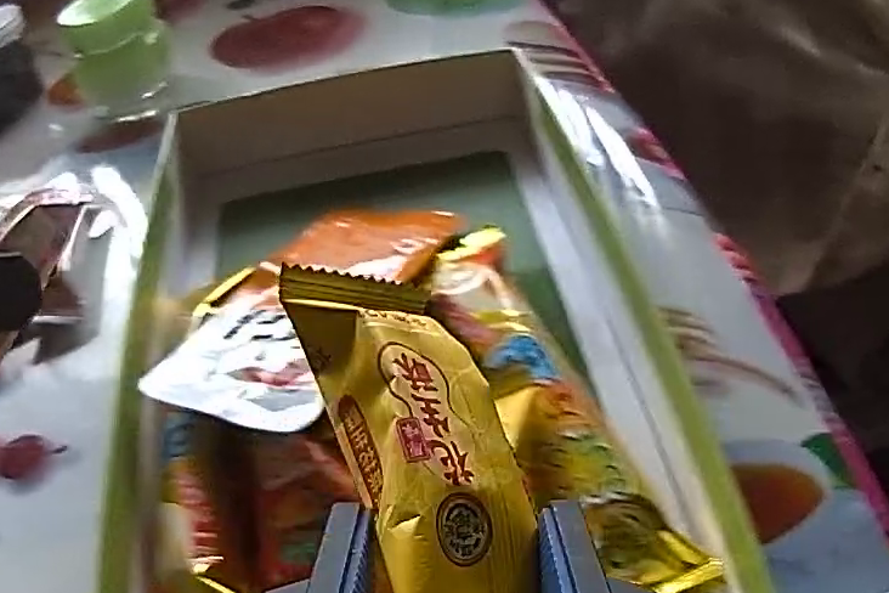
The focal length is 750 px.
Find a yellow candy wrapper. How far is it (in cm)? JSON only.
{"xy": [406, 400], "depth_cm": 12.2}
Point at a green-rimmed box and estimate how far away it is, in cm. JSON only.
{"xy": [460, 136], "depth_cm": 30.9}
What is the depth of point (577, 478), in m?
0.174
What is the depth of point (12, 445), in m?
0.227
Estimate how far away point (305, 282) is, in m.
0.133
